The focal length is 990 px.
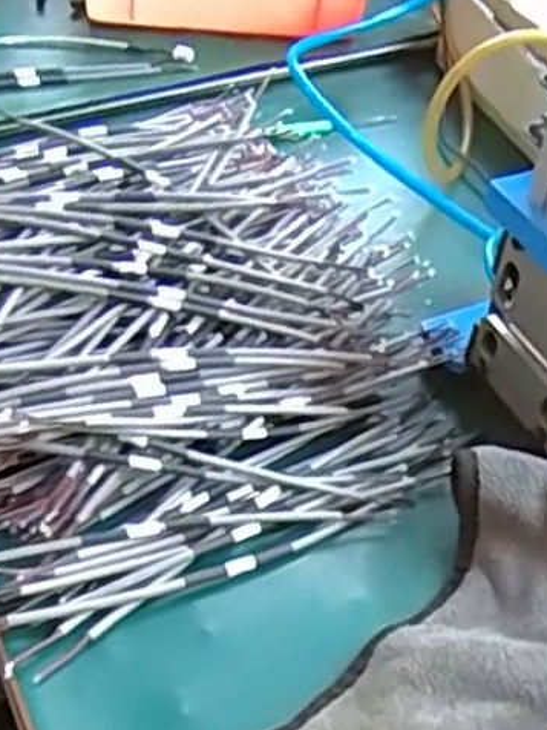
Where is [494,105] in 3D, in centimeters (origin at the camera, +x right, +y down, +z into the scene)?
(17.3, -20.3, 76.2)

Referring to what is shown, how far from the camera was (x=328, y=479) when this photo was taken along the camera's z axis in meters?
0.50

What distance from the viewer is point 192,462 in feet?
1.58

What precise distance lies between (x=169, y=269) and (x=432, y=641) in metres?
0.22

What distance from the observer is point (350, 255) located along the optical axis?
0.56m

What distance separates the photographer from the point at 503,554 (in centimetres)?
46.5

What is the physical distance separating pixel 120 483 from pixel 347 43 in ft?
1.50

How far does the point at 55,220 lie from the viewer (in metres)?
0.51

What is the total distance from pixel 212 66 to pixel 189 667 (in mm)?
454

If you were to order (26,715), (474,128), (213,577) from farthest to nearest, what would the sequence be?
1. (474,128)
2. (213,577)
3. (26,715)

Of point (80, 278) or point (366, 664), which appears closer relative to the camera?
point (366, 664)

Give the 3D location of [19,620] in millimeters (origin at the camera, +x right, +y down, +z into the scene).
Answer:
(-107, 105, 435)

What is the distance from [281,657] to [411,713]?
6.8 cm

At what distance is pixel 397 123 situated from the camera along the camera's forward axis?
75.4 centimetres

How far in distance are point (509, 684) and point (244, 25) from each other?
53.8 cm

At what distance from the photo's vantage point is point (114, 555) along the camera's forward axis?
456 mm

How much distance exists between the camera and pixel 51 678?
428 millimetres

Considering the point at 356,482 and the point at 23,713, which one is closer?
the point at 23,713

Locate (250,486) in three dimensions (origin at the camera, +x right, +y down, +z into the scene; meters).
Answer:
(-0.011, 0.058, 0.495)

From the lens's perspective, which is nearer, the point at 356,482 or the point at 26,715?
the point at 26,715

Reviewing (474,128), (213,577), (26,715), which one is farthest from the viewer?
(474,128)

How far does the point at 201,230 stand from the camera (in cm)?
51.8

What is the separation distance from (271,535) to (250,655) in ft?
0.18
